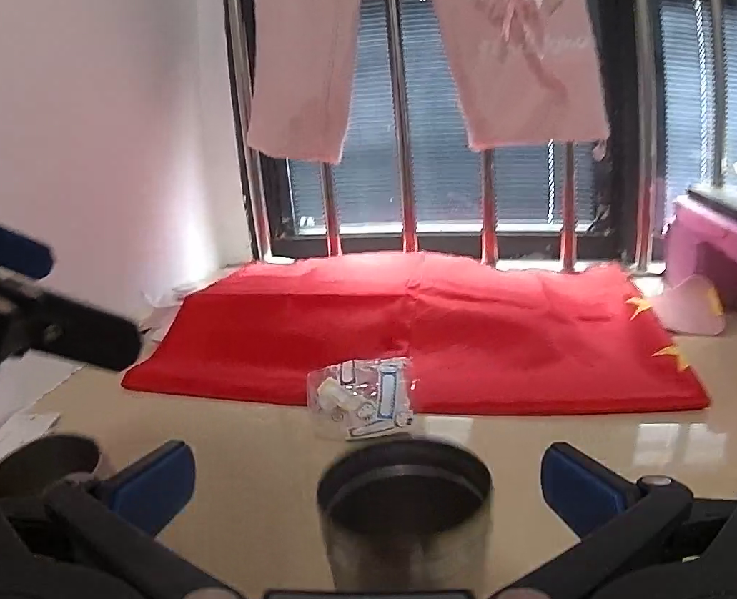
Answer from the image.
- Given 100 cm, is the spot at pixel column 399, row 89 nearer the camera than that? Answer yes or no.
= yes
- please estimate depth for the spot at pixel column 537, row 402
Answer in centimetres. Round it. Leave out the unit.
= 47
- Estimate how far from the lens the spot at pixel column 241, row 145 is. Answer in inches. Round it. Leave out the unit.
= 38
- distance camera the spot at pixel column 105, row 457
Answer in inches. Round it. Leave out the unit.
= 10
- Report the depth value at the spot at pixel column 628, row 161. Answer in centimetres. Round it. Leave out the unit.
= 77
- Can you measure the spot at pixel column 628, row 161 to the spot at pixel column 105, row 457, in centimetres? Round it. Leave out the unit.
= 83
